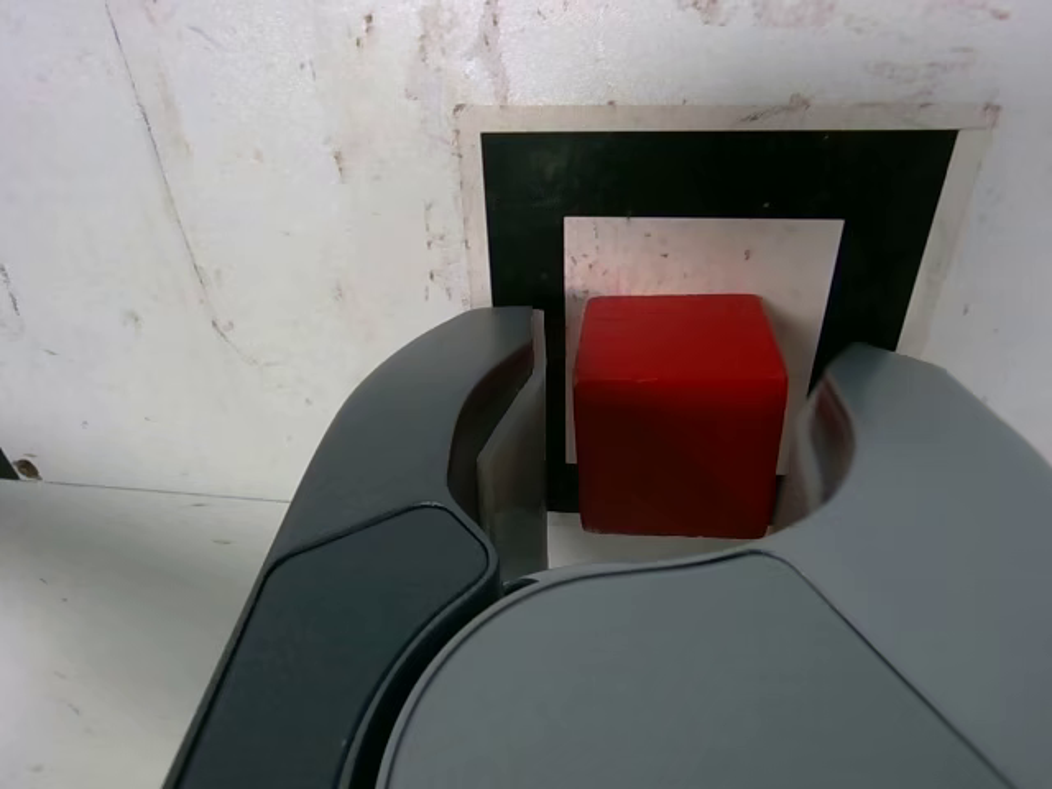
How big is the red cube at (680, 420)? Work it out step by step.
Physical size ≈ 5.2 cm
Endpoints: (680, 296), (680, 535)
Size in the image = 535 - 296 = 239 px
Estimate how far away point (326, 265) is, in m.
0.16
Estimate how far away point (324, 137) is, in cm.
14.2
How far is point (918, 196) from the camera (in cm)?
13.0
